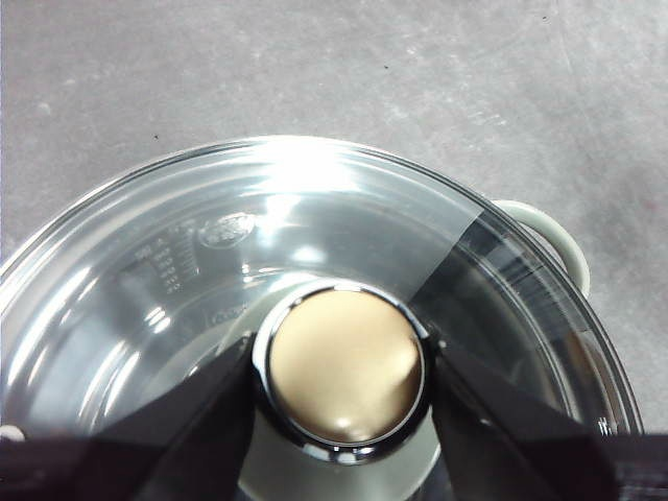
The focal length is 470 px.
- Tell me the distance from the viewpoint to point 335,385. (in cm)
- 10.7 centimeters, roughly.
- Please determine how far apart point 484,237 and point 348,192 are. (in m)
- My estimate is 0.068 meters.
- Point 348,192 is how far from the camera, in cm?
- Its depth is about 22.7 centimeters.
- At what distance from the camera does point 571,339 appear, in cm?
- Point 571,339 sits about 20.4 centimeters away.
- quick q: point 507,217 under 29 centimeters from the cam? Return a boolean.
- true
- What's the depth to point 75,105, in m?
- It's about 0.384 meters away.
